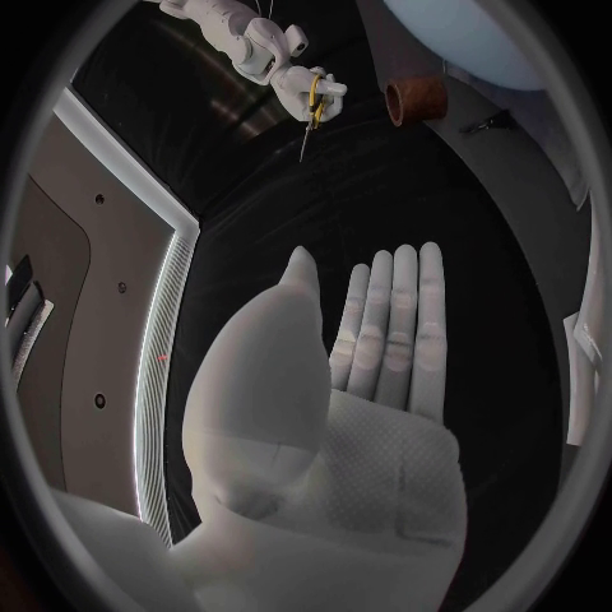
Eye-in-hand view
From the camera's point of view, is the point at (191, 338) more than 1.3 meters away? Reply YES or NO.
NO
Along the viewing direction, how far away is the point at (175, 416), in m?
0.906 meters
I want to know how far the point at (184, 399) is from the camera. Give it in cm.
89.0 centimeters
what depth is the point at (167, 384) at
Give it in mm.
1059 millimeters
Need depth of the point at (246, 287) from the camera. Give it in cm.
86.5 centimeters
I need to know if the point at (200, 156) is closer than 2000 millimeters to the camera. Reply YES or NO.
YES
